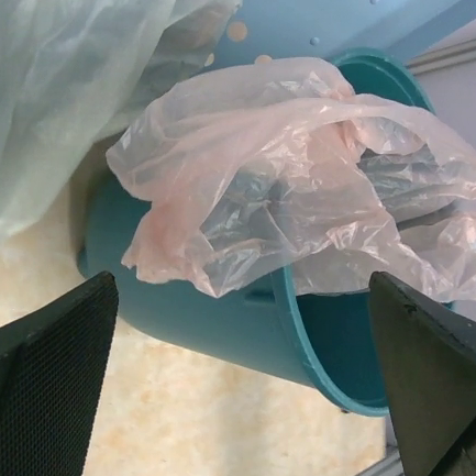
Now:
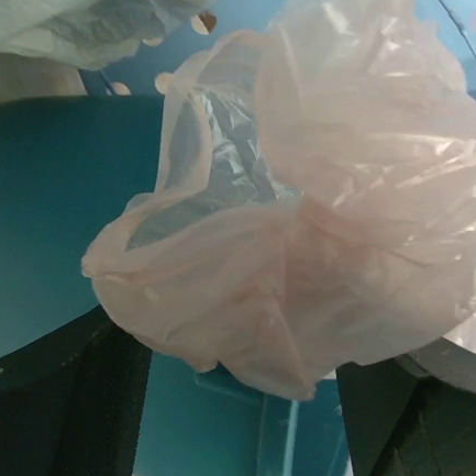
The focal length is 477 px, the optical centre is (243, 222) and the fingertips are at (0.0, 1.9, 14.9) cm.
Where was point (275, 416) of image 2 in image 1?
[284, 310]
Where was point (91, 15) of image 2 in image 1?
[144, 86]
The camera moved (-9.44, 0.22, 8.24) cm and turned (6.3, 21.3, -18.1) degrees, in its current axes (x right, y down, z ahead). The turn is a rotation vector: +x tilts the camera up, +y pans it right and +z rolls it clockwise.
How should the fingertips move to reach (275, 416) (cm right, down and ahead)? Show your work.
Same point in image 1: (284, 310)
Lens distortion: small
With the camera's turn undone = (284, 310) rotated by (-6.3, -21.3, 18.1) degrees = (63, 351)
Shift in x = 63 - 275 = -212 px
Pixels from centre = 63 - 243 = -180 px
Depth = (focal length · move right - pixels from centre · move ahead) / shift = (477 · (-9.44) - (-180) · 8.24) / (-212) = (-4502.88 - (-1483.2)) / (-212) = -3019.68 / (-212) = 14.2 cm
Right of the camera = (x - centre x) · depth / focal length = (275 - 243) · 14.2 / 477 = 1.0 cm
Down from the camera = (y - centre y) · depth / focal length = (416 - 222) · 14.2 / 477 = 5.8 cm
Offset = (right, down, depth) - fingertips = (1.0, 5.8, 14.2) - (0.0, 1.9, 14.9) = (1.0, 3.9, -0.7) cm
Would closing now pinch that exact spot? no
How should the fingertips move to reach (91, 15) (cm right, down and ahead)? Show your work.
Same point in image 1: (144, 86)
Lens distortion: small
With the camera's turn undone = (144, 86) rotated by (-6.3, -21.3, 18.1) degrees = (-9, 69)
Shift in x = -9 - 91 = -100 px
Pixels from centre = -9 - 243 = -252 px
Depth = (focal length · move right - pixels from centre · move ahead) / shift = (477 · (-9.44) - (-252) · 8.24) / (-100) = (-4502.88 - (-2076.48)) / (-100) = -2426.4 / (-100) = 24.3 cm
Right of the camera = (x - centre x) · depth / focal length = (91 - 243) · 24.3 / 477 = -7.7 cm
Down from the camera = (y - centre y) · depth / focal length = (15 - 222) · 24.3 / 477 = -10.5 cm
Offset = (right, down, depth) - fingertips = (-7.7, -10.5, 24.3) - (0.0, 1.9, 14.9) = (-7.7, -12.4, 9.4) cm
Would closing now pinch that exact spot? no
